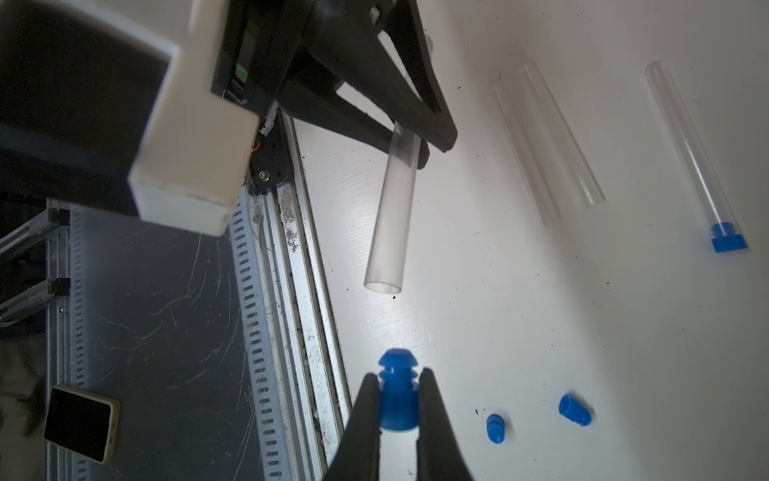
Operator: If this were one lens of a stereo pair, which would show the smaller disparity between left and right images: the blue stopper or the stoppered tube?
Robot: the stoppered tube
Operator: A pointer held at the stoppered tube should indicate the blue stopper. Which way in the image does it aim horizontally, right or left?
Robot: left
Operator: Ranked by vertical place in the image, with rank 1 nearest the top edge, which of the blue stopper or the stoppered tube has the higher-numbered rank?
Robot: the blue stopper
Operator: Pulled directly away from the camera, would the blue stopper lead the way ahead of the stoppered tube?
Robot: no
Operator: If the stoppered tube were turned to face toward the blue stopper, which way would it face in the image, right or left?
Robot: left
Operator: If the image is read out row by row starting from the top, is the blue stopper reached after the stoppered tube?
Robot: yes
